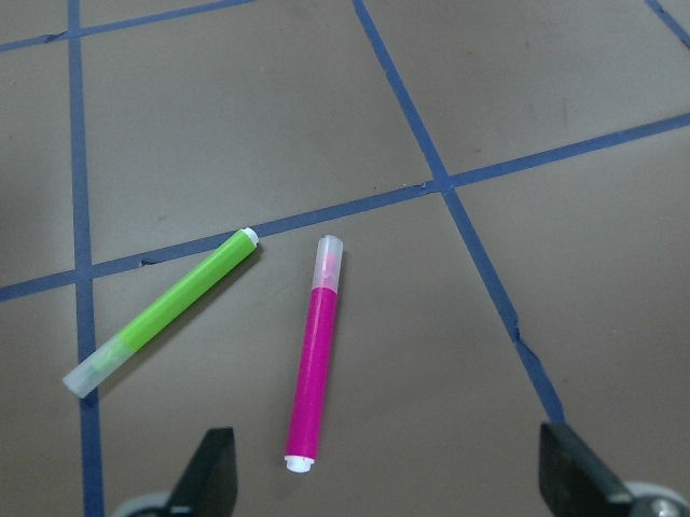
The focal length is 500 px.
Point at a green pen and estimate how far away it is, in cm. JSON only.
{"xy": [161, 312], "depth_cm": 28.6}
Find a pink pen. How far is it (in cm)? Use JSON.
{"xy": [313, 355], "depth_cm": 27.4}
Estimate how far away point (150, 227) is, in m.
0.329
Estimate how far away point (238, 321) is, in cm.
29.6
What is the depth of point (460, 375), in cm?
27.8
